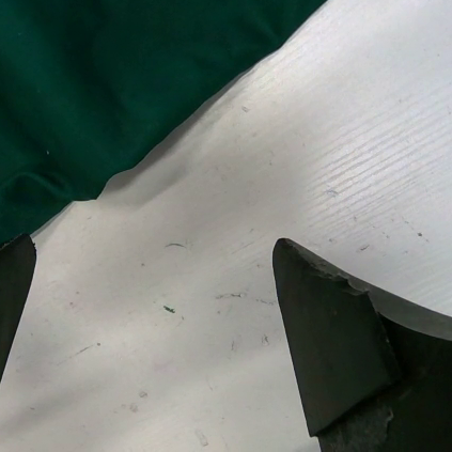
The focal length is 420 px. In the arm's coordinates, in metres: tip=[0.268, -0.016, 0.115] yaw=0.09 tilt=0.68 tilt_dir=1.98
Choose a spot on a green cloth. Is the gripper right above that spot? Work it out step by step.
Green cloth: pixel (6, 73)
Spot straight below the gripper: (204, 188)
Offset right in the image ~ -0.097 m
Offset up in the image ~ 0.064 m
Image right, in the arm's axes = (cos(yaw), sin(yaw)) = (cos(0.09), sin(0.09)) = (0.996, 0.090)
Image up, in the arm's axes = (-sin(yaw), cos(yaw)) = (-0.090, 0.996)
Move = offset right * image right + offset up * image up = -0.097 * (0.996, 0.090) + 0.064 * (-0.090, 0.996) = (-0.102, 0.055) m
New position = tip + move = (0.268, -0.016) + (-0.102, 0.055) = (0.166, 0.039) m
Length of the move = sqrt((-0.102)**2 + 0.055**2) = 0.116 m
Lined up (within 0.02 m)? 0.116 >= 0.02, so no
